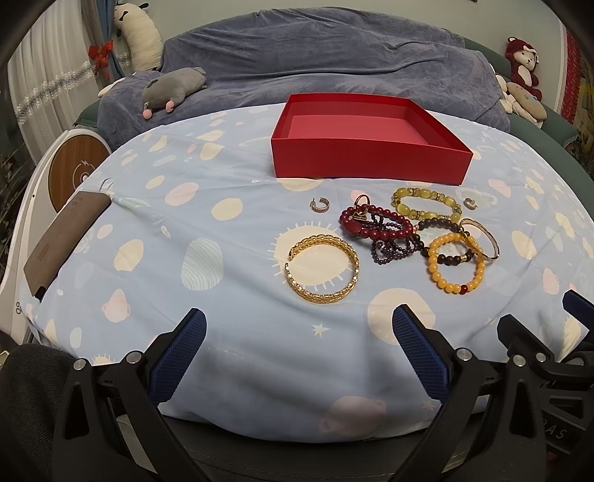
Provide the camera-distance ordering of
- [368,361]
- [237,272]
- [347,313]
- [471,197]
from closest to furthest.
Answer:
[368,361] < [347,313] < [237,272] < [471,197]

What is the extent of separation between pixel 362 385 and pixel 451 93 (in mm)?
1306

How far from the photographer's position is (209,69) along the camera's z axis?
106.3cm

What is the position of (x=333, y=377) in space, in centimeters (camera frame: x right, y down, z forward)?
(2.2, 8.4, 12.1)

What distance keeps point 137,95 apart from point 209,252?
1.262 meters

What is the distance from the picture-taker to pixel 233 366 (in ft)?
0.421

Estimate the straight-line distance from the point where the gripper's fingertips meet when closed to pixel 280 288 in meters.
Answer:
0.038

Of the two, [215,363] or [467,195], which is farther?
[467,195]

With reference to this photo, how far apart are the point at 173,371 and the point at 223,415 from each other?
0.068 metres

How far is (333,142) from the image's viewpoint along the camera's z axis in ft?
0.710

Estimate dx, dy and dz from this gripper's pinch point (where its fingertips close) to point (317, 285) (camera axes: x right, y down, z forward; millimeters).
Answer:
(15, -2, 36)

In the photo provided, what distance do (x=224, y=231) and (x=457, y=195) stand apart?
0.268 meters

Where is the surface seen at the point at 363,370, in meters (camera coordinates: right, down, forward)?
(0.041, 0.081, 0.122)

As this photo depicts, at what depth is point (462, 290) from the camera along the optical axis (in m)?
0.145

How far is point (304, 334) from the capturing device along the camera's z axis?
0.142m

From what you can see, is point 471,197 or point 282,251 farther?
point 471,197

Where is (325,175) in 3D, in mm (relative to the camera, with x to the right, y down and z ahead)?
(31, -74, 249)

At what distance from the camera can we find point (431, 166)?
0.222 m

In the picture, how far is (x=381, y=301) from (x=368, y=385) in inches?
2.38

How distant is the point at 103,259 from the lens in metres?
0.195

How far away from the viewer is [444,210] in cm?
21.0

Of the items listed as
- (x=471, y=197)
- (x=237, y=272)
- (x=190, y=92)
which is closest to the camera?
(x=237, y=272)

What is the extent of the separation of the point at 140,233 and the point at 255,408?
0.715 ft

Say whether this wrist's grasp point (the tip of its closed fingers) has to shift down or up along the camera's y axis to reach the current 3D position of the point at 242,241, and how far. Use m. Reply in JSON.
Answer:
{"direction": "up", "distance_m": 0.034}

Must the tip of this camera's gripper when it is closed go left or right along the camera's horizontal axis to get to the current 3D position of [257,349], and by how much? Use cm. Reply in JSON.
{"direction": "left", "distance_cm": 2.6}

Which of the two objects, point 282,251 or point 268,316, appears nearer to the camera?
point 268,316

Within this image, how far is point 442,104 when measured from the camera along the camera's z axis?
0.757 metres
